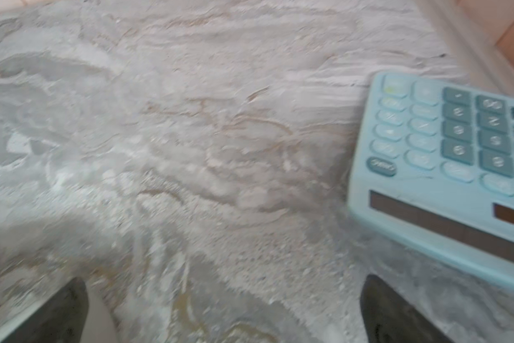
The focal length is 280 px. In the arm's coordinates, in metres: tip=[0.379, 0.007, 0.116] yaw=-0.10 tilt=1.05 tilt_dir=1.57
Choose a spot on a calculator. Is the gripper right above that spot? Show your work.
Calculator: at (458, 180)
Where the gripper would land: (256, 309)
Error right in the picture ≈ 0.134 m
Error up in the picture ≈ 0.065 m
Picture right, in the arm's axes = (cos(yaw), sin(yaw)) = (cos(-0.10), sin(-0.10)) = (0.995, -0.100)
Picture up, in the arm's axes = (-sin(yaw), cos(yaw)) = (0.100, 0.995)
Move = error right · picture right + error up · picture up = 0.134 · (0.995, -0.100) + 0.065 · (0.100, 0.995) = (0.140, 0.051) m
New position = tip + move = (0.379, 0.007) + (0.140, 0.051) = (0.519, 0.058) m
Length of the move = √(0.140² + 0.051²) = 0.149 m
Lined up (within 0.02 m)? 0.149 ≥ 0.02, so no
